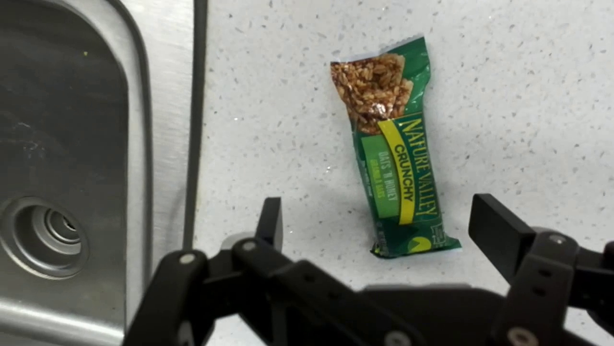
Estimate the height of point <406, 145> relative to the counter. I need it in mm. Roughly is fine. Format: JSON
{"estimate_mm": 24}
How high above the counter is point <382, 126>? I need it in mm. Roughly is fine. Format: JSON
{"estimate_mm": 23}
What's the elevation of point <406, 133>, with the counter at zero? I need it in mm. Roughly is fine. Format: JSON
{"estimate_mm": 24}
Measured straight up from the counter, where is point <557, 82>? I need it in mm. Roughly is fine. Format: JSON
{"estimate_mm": 0}
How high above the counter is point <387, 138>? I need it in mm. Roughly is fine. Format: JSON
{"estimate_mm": 24}
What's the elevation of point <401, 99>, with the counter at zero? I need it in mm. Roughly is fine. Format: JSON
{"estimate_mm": 19}
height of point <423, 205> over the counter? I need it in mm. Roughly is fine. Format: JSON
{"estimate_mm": 21}
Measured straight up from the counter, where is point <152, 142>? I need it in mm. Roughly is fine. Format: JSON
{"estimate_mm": 0}
